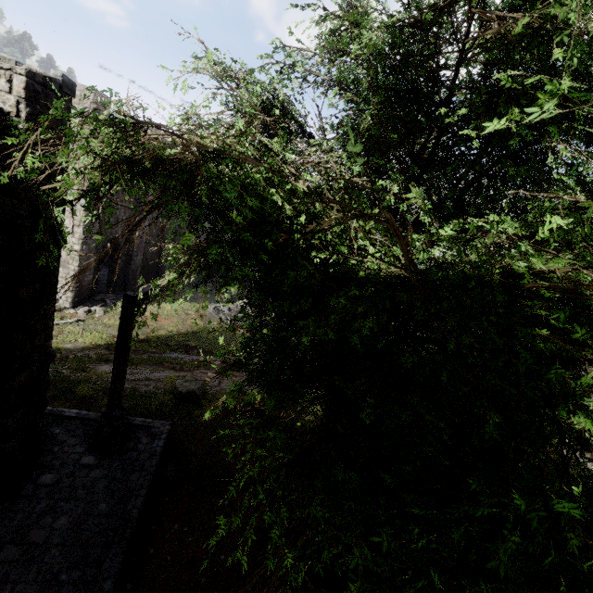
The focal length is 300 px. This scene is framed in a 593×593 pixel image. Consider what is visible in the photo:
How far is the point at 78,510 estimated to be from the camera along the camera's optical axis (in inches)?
277

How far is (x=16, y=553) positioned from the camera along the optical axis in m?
6.00

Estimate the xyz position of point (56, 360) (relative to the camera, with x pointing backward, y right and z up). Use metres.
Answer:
(-13.04, -10.57, -2.83)

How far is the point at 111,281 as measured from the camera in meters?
21.9

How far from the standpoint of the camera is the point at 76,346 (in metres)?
14.4

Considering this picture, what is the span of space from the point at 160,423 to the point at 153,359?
5.53m

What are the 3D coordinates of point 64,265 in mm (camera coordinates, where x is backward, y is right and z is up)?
(-17703, -13858, 1853)

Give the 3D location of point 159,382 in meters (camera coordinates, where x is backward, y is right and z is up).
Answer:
(-13.41, -6.18, -3.88)

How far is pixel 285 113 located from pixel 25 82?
14.2 ft

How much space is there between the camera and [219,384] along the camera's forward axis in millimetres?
14359

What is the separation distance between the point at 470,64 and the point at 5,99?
7.04 metres

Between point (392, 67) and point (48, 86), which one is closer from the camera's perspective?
point (392, 67)

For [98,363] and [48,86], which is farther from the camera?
[98,363]

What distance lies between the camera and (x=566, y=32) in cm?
226

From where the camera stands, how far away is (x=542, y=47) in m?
2.61

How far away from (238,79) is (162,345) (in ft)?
46.6

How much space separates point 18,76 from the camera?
15.9 ft

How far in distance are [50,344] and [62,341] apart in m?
9.06

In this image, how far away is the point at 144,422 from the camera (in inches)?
394

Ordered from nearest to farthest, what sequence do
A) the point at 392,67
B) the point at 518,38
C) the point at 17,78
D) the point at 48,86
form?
the point at 518,38, the point at 392,67, the point at 17,78, the point at 48,86

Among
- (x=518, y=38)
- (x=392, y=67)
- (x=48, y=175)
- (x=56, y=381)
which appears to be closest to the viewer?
(x=518, y=38)

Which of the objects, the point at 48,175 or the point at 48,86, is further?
the point at 48,175

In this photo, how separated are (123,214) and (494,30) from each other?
23.0 m
